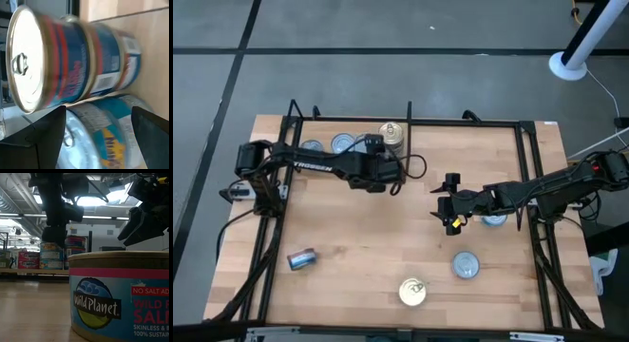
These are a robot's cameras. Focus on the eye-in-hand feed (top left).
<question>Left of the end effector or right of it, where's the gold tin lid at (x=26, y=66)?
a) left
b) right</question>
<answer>a) left</answer>
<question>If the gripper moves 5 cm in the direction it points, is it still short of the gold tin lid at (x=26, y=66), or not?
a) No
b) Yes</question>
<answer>a) No</answer>
